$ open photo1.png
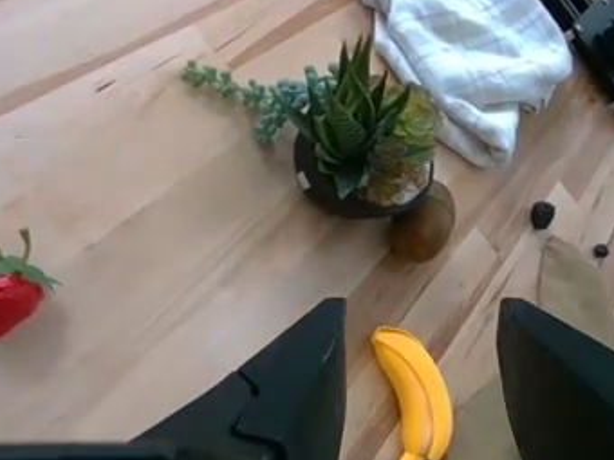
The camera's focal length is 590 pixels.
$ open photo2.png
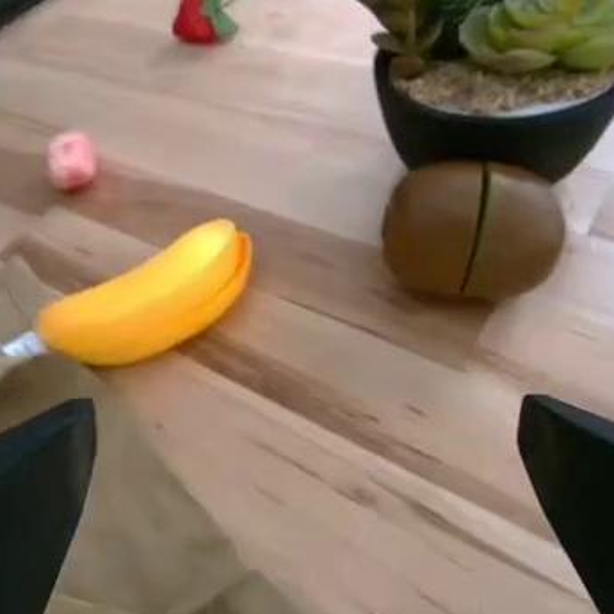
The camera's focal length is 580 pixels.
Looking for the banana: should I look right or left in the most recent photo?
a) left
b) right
a)
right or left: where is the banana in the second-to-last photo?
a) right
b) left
a)
